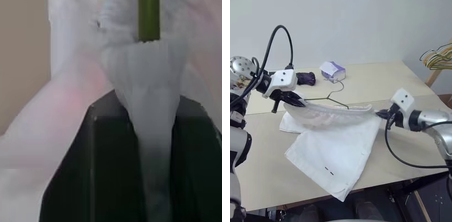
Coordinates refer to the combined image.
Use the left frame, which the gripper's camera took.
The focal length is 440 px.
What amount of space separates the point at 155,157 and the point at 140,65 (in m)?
0.015

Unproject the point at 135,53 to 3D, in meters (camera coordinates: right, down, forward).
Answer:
(0.004, -0.009, 0.068)

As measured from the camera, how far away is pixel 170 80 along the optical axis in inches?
2.73

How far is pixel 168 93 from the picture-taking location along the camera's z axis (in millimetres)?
70

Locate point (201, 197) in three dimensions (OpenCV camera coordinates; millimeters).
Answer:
(13, 12, 63)

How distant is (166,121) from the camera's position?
0.230 ft

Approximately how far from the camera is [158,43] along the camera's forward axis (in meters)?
0.068

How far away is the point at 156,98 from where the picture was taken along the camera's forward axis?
6.9 cm

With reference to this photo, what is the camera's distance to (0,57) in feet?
0.852

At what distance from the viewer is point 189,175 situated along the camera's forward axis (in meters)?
0.065

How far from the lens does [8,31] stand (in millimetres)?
261

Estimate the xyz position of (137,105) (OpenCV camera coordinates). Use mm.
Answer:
(4, -1, 70)

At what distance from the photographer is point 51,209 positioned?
0.063 m
